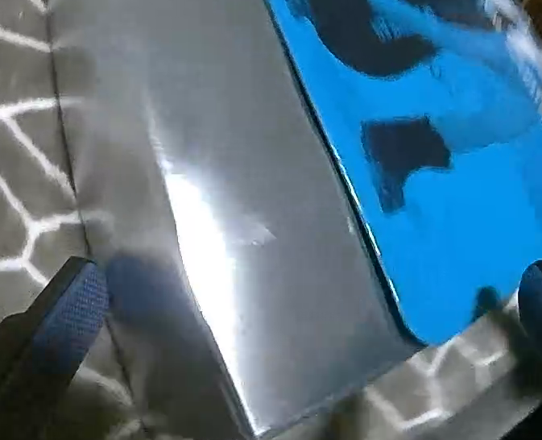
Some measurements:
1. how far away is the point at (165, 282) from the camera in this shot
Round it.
Looking through the camera, the point at (165, 282) is about 10 centimetres away.
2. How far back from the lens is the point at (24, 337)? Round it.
The camera's distance to the point at (24, 337) comes out to 8 centimetres.
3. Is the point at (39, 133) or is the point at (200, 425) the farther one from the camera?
Of the point at (39, 133) and the point at (200, 425), the one sitting further away is the point at (39, 133).
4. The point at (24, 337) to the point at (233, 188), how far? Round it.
A string stretched from the point at (24, 337) to the point at (233, 188) would measure 5 centimetres.
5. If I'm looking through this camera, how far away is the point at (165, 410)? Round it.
The scene depth at the point at (165, 410) is 11 centimetres.
